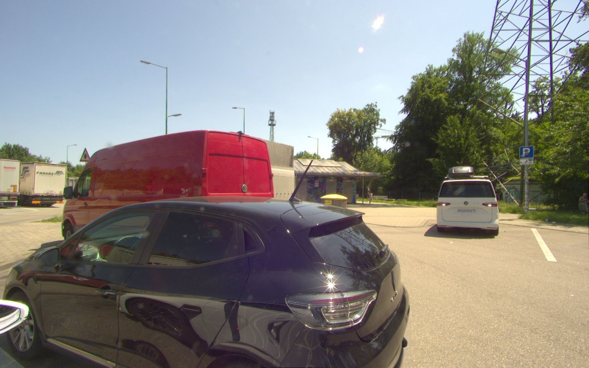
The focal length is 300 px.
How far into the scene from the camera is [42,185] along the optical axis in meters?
27.6

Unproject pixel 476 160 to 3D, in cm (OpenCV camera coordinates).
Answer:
(1926, -298, 3198)

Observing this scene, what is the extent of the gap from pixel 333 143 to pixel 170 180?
6488 cm

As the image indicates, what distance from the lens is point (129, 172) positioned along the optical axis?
626cm

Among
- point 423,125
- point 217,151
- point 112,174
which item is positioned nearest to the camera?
point 217,151

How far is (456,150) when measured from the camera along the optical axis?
31.0 meters

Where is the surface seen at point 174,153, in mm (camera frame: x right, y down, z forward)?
(-2149, -625, 5364)

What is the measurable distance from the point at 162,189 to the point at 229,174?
1295 millimetres

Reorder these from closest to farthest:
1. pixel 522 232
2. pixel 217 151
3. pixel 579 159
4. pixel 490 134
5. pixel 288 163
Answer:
pixel 217 151
pixel 288 163
pixel 522 232
pixel 579 159
pixel 490 134

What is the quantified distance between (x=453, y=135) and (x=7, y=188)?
4111 centimetres

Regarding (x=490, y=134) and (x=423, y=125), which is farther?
(x=423, y=125)

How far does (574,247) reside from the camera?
795cm

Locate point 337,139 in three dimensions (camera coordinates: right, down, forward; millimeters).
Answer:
(9633, -10938, 68287)

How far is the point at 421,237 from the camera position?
988 cm

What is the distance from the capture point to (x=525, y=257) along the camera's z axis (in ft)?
22.2

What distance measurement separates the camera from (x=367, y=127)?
6225 centimetres

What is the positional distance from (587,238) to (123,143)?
536 inches

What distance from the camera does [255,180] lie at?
5.77 m

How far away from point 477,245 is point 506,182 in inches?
1486

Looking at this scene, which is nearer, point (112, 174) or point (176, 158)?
point (176, 158)

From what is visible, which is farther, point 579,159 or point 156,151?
point 579,159

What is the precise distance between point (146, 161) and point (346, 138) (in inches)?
2415

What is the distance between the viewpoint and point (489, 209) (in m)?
9.66
